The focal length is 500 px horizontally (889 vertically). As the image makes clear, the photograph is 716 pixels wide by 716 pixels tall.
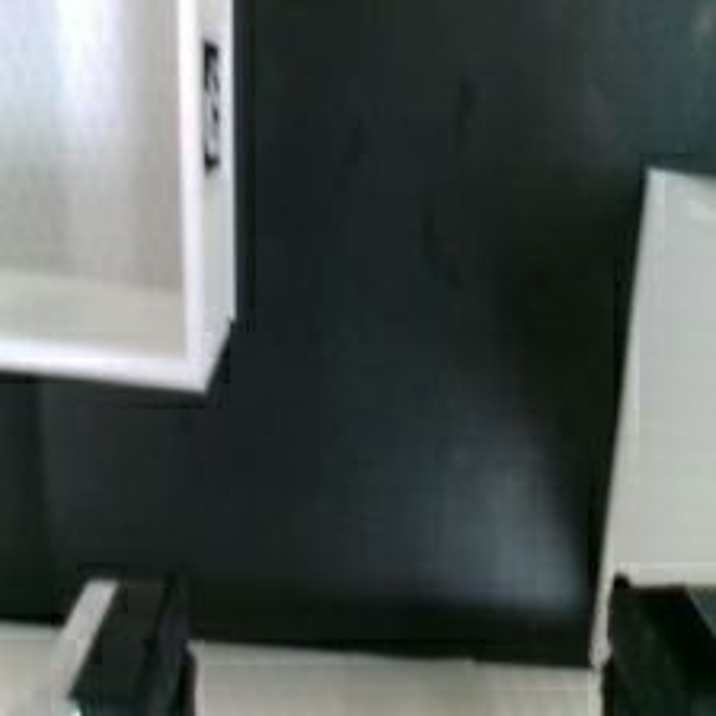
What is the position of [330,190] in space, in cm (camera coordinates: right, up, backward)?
(-1.1, 3.2, -17.7)

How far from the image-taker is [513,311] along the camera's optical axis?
0.187 m

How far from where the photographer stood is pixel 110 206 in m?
0.173

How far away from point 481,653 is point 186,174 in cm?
15.6

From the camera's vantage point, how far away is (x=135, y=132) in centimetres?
17.0

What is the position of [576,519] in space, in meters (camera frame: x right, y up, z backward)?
(0.085, -0.038, -0.202)

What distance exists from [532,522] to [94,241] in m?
0.173

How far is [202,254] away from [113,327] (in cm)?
3.5

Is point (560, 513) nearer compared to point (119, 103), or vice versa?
point (119, 103)

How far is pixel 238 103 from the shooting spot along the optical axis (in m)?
0.171

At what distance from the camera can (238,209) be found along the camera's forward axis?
0.177 metres

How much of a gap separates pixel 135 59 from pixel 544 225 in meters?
0.143

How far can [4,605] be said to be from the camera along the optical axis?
0.657 ft

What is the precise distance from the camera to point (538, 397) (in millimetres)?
193

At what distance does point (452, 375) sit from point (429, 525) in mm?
36

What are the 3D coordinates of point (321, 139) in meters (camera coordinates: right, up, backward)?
(-0.014, 0.041, -0.174)

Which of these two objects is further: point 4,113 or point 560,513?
point 560,513

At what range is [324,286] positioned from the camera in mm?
182

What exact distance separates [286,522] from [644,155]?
5.98 inches

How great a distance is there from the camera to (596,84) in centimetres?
17.5
